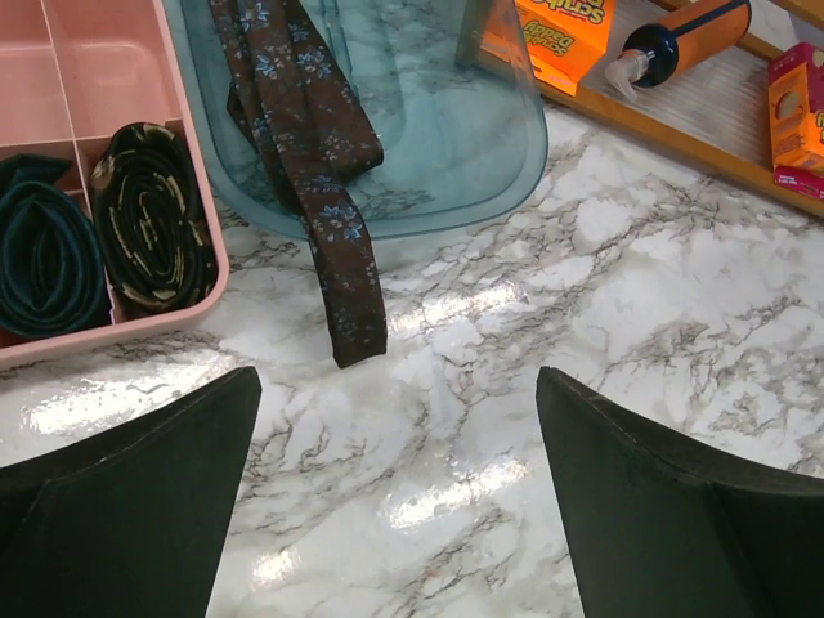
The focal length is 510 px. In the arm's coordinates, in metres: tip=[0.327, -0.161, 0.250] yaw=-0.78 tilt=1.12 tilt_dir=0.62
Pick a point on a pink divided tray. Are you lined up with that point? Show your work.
Pink divided tray: pixel (90, 70)
Spot straight below the gripper: (303, 408)
Offset right in the picture ≈ -0.161 m
Offset up in the picture ≈ 0.235 m
Picture right, in the arm's axes = (cos(yaw), sin(yaw)) = (cos(-0.78), sin(-0.78)) = (0.711, -0.703)
Picture up, in the arm's axes = (-sin(yaw), cos(yaw)) = (0.703, 0.711)
Move = offset right × picture right + offset up × picture up = -0.161 × (0.711, -0.703) + 0.235 × (0.703, 0.711) = (0.051, 0.280) m
Target = tip + move = (0.327, -0.161) + (0.051, 0.280) = (0.378, 0.119) m
Distance to move = √(0.051² + 0.280²) = 0.285 m
Lined up (within 0.02 m)? 0.285 ≥ 0.02, so no
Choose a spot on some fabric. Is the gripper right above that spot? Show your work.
Fabric: pixel (292, 103)
Spot straight below the gripper: (303, 408)
Offset right in the picture ≈ -0.022 m
Offset up in the picture ≈ 0.213 m
Picture right, in the arm's axes = (cos(yaw), sin(yaw)) = (cos(-0.78), sin(-0.78)) = (0.711, -0.703)
Picture up, in the arm's axes = (-sin(yaw), cos(yaw)) = (0.703, 0.711)
Move = offset right × picture right + offset up × picture up = -0.022 × (0.711, -0.703) + 0.213 × (0.703, 0.711) = (0.134, 0.167) m
Target = tip + move = (0.327, -0.161) + (0.134, 0.167) = (0.461, 0.006) m
Distance to move = √(0.134² + 0.167²) = 0.214 m
Lined up (within 0.02 m)? 0.214 ≥ 0.02, so no
